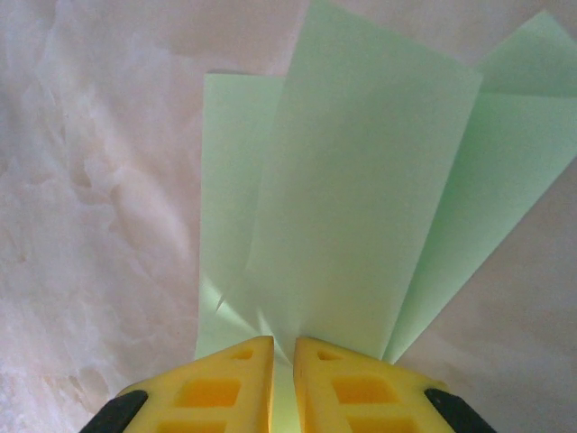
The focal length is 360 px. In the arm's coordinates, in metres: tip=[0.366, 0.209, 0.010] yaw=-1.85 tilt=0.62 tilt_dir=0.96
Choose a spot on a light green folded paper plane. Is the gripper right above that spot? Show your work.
Light green folded paper plane: at (361, 198)
Spot straight below the gripper: (291, 354)
Error right in the image ~ 0.018 m
Error up in the image ~ 0.044 m
Image right, in the arm's axes = (cos(yaw), sin(yaw)) = (cos(-1.85), sin(-1.85)) = (-0.276, -0.961)
Image up, in the arm's axes = (-sin(yaw), cos(yaw)) = (0.961, -0.276)
Move = error right * image right + error up * image up = 0.018 * (-0.276, -0.961) + 0.044 * (0.961, -0.276) = (0.037, -0.029) m
Target = tip + move = (0.366, 0.209) + (0.037, -0.029) = (0.403, 0.180) m
Distance to move = sqrt(0.037**2 + (-0.029)**2) = 0.047 m
Lined up (within 0.02 m)? 0.047 >= 0.02, so no
